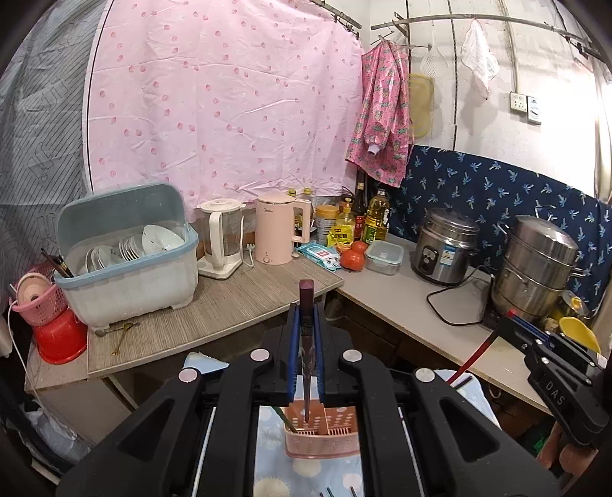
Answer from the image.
[INFO] true distance the metal spoon seen at (115, 331) to the point at (235, 155): 26.7 in
[INFO] 3D distance between the wood-grain counter seen at (214, 306) and the pink kettle seen at (275, 233): 12.8 in
[INFO] which nearer the white counter seen at (402, 298) vs the blue dish rack seen at (126, 252): the blue dish rack
[INFO] farther object (the pink kettle seen at (275, 233) | the metal spoon seen at (115, 331)): the pink kettle
[INFO] sensor-to-point at (302, 135) distance: 36.5 in
[INFO] depth to the wood-grain counter seen at (214, 306): 23.4 in
[INFO] the rice cooker seen at (446, 245)-the pink slotted utensil holder seen at (323, 438) closer to camera: the pink slotted utensil holder
[INFO] the point at (440, 231) camera distance: 30.1 in
